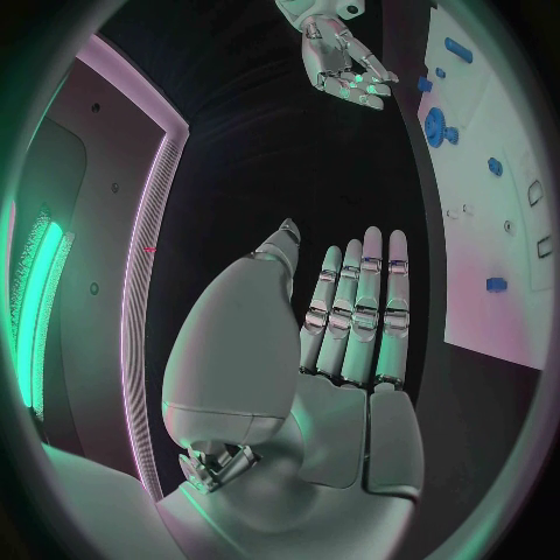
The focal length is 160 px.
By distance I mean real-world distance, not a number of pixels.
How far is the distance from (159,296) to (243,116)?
4.365ft

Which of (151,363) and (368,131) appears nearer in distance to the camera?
(368,131)

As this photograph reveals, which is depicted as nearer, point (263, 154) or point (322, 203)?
point (322, 203)

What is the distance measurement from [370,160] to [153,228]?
164.5 centimetres

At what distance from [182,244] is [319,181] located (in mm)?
953

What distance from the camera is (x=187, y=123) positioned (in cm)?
120.4

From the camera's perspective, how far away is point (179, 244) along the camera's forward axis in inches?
39.80

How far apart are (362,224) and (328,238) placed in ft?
0.52

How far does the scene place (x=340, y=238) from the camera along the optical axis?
2.118 ft

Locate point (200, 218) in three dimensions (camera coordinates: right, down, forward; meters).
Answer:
(-0.558, -0.332, 0.958)

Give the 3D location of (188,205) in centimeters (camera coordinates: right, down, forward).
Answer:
(-71.5, -45.1, 103.1)

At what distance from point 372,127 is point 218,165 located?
3.332 feet

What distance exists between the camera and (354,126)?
0.69 meters

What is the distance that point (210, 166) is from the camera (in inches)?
39.68

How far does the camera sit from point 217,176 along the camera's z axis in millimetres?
958

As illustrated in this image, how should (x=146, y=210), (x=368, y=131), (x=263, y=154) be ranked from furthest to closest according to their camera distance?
(x=146, y=210) → (x=263, y=154) → (x=368, y=131)

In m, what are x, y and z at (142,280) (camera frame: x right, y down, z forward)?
(-1.215, 0.001, 1.064)

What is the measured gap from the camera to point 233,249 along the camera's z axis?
82.2cm

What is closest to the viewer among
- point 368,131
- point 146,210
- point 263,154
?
point 368,131

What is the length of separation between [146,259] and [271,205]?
1.18 m

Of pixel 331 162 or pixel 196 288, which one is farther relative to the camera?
pixel 196 288

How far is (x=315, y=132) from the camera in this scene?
757mm

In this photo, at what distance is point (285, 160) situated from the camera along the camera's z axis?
79.0 cm
